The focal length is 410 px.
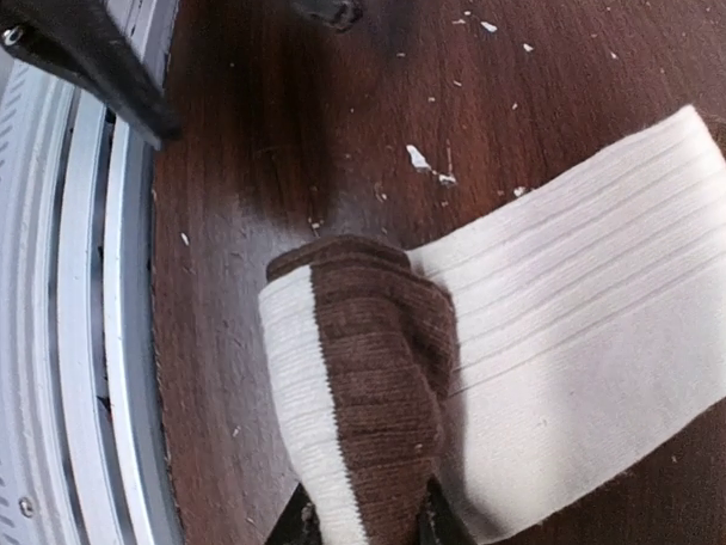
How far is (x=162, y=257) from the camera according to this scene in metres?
0.125

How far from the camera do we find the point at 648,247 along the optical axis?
0.315 ft

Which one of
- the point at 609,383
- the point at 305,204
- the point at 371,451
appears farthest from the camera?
the point at 305,204

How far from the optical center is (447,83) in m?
0.116

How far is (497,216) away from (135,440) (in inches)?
5.38

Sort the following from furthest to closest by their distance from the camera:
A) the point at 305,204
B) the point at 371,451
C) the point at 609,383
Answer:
the point at 305,204 > the point at 609,383 > the point at 371,451

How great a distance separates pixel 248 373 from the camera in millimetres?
113

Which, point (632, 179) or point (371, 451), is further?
point (632, 179)

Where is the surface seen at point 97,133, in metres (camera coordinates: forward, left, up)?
(0.143, 0.115, 0.060)

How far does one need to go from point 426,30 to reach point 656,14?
9.3 centimetres

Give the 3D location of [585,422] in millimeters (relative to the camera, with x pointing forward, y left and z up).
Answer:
(92, -59, -40)

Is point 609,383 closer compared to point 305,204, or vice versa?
point 609,383

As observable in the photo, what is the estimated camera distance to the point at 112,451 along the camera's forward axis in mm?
119

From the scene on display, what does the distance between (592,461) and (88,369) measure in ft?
0.551

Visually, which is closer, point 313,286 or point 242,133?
point 313,286

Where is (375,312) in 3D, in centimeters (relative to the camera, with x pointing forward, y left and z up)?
(8.2, -0.3, -0.8)

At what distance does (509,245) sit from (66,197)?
173 millimetres

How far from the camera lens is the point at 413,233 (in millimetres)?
110

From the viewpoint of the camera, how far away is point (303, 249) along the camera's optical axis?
9.1 cm

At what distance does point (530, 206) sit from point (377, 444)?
2.91 inches

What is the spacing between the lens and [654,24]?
0.344 feet

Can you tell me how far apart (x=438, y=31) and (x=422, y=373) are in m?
0.109

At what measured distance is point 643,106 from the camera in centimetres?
10.2
